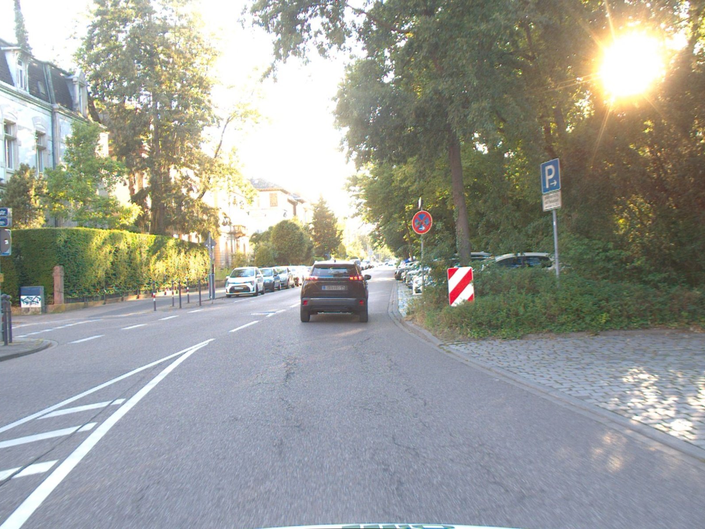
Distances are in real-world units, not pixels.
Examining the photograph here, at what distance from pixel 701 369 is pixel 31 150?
36.9 m

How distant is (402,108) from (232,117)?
40476mm

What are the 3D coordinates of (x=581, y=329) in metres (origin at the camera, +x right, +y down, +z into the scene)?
(4.37, 1.18, 13.55)

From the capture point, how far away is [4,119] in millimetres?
35691

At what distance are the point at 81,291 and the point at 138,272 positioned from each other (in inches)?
259

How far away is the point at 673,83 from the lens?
1397 cm

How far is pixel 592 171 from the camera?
16101 mm

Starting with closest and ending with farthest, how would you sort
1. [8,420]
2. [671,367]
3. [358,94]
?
[8,420], [671,367], [358,94]

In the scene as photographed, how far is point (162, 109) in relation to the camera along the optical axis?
43.6 meters

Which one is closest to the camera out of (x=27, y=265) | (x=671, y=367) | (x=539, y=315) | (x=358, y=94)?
(x=671, y=367)

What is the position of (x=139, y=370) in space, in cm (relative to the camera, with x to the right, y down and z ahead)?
(-309, 146, 1036)

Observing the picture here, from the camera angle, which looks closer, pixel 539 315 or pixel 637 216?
pixel 539 315

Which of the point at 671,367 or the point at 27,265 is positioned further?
the point at 27,265

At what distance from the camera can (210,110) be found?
1810 inches

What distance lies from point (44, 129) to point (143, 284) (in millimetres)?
10485

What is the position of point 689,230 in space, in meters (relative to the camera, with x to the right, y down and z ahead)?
(6.65, -0.63, 13.95)

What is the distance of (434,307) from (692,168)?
19.4ft

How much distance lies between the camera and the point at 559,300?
13940 mm

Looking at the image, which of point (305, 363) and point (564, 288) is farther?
point (564, 288)

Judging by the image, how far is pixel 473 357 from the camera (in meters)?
11.7

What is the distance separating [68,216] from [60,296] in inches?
424

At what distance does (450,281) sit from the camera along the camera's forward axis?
14733 mm

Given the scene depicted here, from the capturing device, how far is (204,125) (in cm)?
4439
